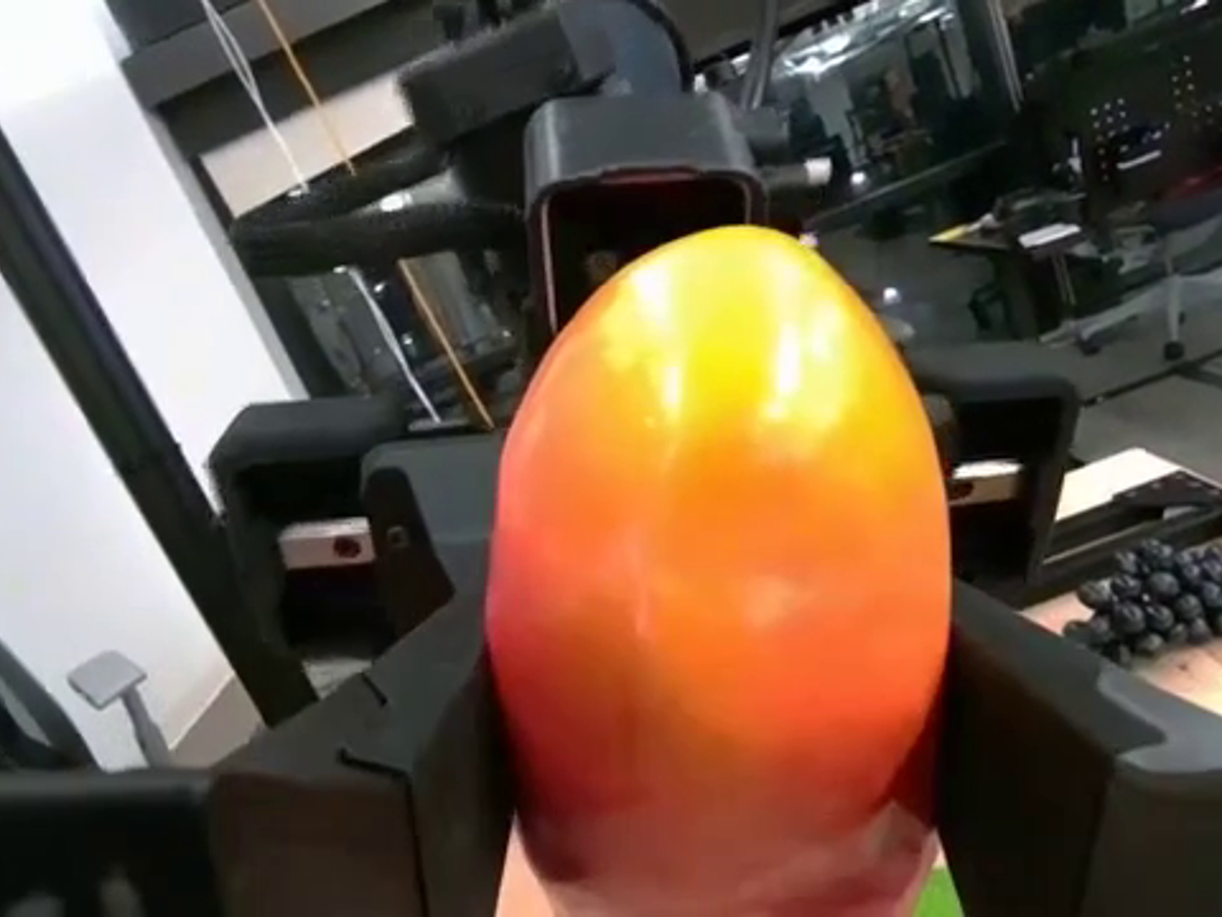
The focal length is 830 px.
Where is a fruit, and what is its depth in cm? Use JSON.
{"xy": [714, 640], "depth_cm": 7.5}
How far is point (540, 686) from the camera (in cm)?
8.0
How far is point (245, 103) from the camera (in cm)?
334.3
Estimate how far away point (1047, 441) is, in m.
0.207
